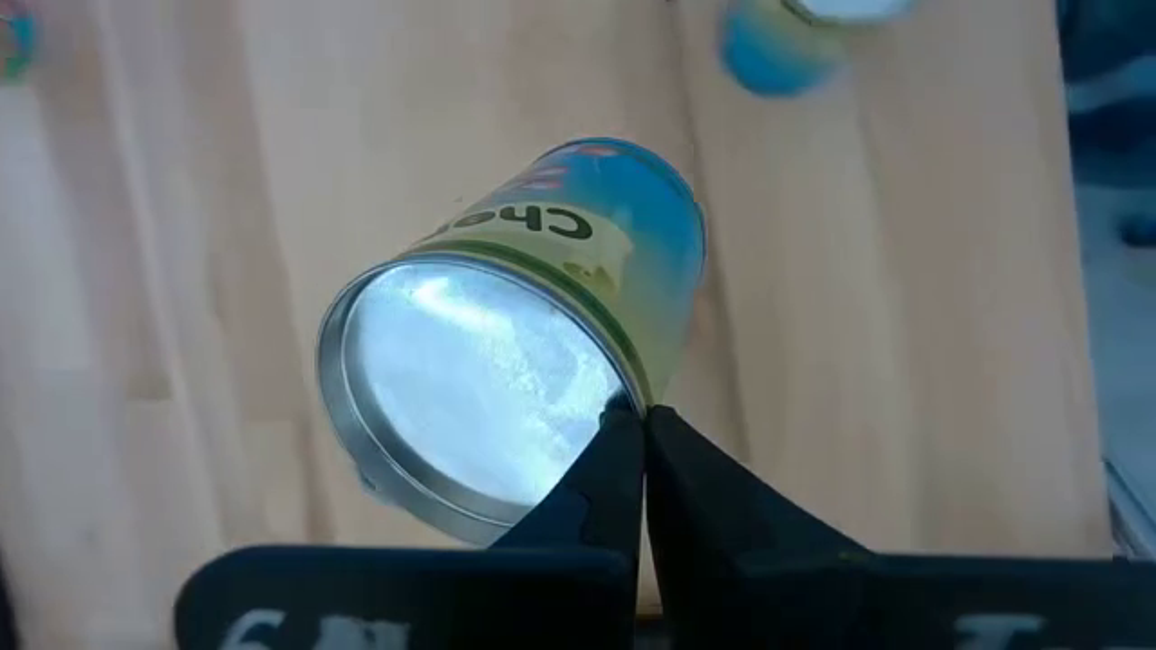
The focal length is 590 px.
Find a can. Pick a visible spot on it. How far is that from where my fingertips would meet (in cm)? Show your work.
Where the fingertips would meet: pixel (637, 432), depth ~ 11.0 cm
Can: pixel (512, 327), depth ~ 11.4 cm
Forward = object depth - fingertip depth = 11.4 - 11.0 = 0.4 cm
Right of the fingertips ~ -2.4 cm
Down from the fingertips ~ -2.0 cm
Distance = sqrt(forward**2 + right**2 + down**2) = sqrt(0.4**2 + (-2.4)**2 + (-2.0)**2) = 3.1 cm
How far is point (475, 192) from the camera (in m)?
0.375
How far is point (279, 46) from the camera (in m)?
0.370
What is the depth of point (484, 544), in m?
0.131
